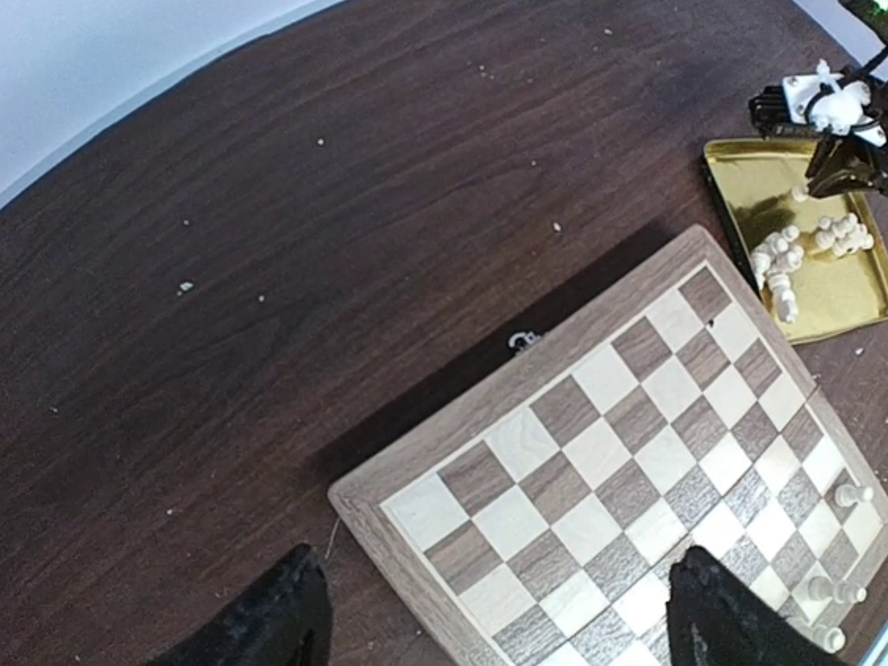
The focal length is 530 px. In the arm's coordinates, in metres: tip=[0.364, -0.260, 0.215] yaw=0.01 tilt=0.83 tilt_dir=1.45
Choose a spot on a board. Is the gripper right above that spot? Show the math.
Board: pixel (663, 425)
Going straight down, the gripper lands at: (452, 538)
Gap right in the picture ≈ 0.120 m
Gap up in the picture ≈ 0.060 m
Picture right, in the arm's axes = (cos(yaw), sin(yaw)) = (cos(0.01), sin(0.01)) = (1.000, 0.010)
Picture up, in the arm's axes = (-sin(yaw), cos(yaw)) = (-0.010, 1.000)
Move = gap right × picture right + gap up × picture up = 0.120 × (1.000, 0.010) + 0.060 × (-0.010, 1.000) = (0.119, 0.061) m
New position = tip + move = (0.364, -0.260) + (0.119, 0.061) = (0.483, -0.199) m
Distance to move = √(0.119² + 0.061²) = 0.134 m
Lined up (within 0.02 m)? 0.134 ≥ 0.02, so no
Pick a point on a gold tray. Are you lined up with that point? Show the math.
Gold tray: pixel (852, 292)
Going straight down, the gripper lands at: (452, 538)
Gap right in the picture ≈ 0.333 m
Gap up in the picture ≈ 0.171 m
Picture right, in the arm's axes = (cos(yaw), sin(yaw)) = (cos(0.01), sin(0.01)) = (1.000, 0.010)
Picture up, in the arm's axes = (-sin(yaw), cos(yaw)) = (-0.010, 1.000)
Move = gap right × picture right + gap up × picture up = 0.333 × (1.000, 0.010) + 0.171 × (-0.010, 1.000) = (0.331, 0.174) m
New position = tip + move = (0.364, -0.260) + (0.331, 0.174) = (0.695, -0.086) m
Distance to move = √(0.331² + 0.174²) = 0.374 m
Lined up (within 0.02 m)? 0.374 ≥ 0.02, so no
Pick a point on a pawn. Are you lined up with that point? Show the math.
Pawn: pixel (849, 493)
Going straight down, the gripper lands at: (452, 538)
Gap right in the picture ≈ 0.269 m
Gap up in the picture ≈ 0.006 m
Picture right, in the arm's axes = (cos(yaw), sin(yaw)) = (cos(0.01), sin(0.01)) = (1.000, 0.010)
Picture up, in the arm's axes = (-sin(yaw), cos(yaw)) = (-0.010, 1.000)
Move = gap right × picture right + gap up × picture up = 0.269 × (1.000, 0.010) + 0.006 × (-0.010, 1.000) = (0.269, 0.009) m
New position = tip + move = (0.364, -0.260) + (0.269, 0.009) = (0.633, -0.251) m
Distance to move = √(0.269² + 0.009²) = 0.269 m
Lined up (within 0.02 m)? 0.269 ≥ 0.02, so no
